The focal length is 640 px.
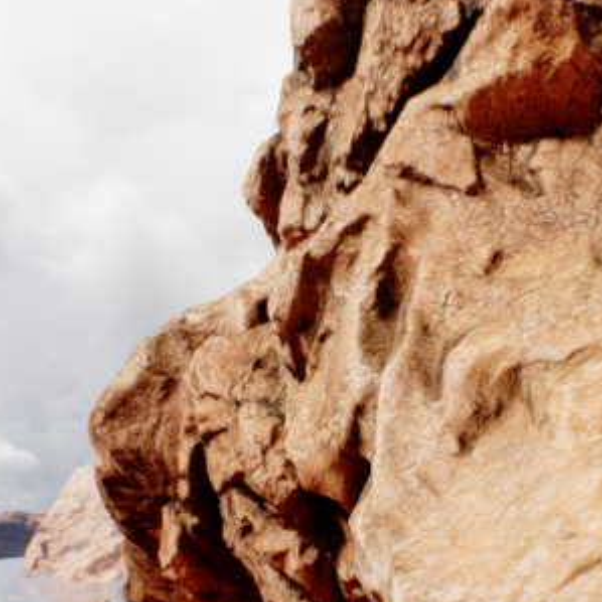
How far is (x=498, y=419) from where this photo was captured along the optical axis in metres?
9.01

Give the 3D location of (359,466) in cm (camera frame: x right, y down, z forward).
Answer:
(108, 304, 1140)

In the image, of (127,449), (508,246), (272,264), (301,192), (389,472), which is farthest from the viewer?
(127,449)

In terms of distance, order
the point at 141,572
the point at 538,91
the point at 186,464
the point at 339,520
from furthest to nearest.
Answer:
the point at 141,572 → the point at 186,464 → the point at 538,91 → the point at 339,520

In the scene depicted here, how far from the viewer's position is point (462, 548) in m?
7.33

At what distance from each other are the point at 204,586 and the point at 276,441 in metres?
6.18

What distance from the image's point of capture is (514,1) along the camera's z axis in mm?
14981

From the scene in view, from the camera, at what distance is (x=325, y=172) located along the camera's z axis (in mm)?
18927

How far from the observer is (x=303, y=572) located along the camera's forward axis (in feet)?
43.8

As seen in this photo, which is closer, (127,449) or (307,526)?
(307,526)

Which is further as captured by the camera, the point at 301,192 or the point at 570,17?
the point at 301,192

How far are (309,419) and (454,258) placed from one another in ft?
13.7

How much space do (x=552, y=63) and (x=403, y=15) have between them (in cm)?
502

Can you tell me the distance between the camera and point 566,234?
40.6 ft

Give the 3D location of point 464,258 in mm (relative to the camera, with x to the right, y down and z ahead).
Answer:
(3106, -742, 12175)

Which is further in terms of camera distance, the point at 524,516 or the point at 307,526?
the point at 307,526

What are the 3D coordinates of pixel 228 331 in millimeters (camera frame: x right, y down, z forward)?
(-2887, 1398, 26995)

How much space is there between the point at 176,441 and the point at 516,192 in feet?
62.9

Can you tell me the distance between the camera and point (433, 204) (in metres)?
13.4

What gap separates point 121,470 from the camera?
29212 millimetres

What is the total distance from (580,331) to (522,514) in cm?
332

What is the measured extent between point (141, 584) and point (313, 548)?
74.5ft

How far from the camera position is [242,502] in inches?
575
